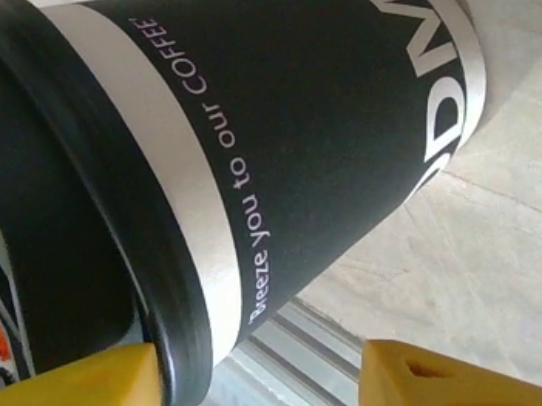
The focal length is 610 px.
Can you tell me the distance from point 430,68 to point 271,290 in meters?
0.065

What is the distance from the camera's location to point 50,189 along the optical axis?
0.085 meters

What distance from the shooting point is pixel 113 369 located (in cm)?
8.1

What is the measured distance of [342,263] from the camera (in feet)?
0.796

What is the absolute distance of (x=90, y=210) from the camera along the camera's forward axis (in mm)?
86

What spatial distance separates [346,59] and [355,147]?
18 millimetres

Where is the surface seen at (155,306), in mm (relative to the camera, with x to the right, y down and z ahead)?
(-16, 14, 86)

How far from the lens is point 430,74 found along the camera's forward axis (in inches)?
5.35

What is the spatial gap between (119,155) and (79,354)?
0.104ft

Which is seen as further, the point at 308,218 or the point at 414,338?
the point at 414,338

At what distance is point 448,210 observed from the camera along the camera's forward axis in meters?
0.190

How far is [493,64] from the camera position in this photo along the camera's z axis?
0.513ft

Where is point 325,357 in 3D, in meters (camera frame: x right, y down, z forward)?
(0.024, 0.070, 0.285)

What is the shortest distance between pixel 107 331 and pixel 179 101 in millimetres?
37

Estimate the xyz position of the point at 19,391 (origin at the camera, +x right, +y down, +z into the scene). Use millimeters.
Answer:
(-31, 23, 76)

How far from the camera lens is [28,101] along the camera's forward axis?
0.290 ft

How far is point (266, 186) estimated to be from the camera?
100 mm

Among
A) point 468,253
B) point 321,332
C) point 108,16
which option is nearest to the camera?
point 108,16

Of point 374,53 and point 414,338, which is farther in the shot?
point 414,338

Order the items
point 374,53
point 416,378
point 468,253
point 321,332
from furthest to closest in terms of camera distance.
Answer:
point 321,332 → point 468,253 → point 374,53 → point 416,378

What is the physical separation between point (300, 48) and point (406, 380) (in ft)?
0.207

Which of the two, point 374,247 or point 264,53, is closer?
point 264,53

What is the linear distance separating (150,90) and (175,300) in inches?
1.25
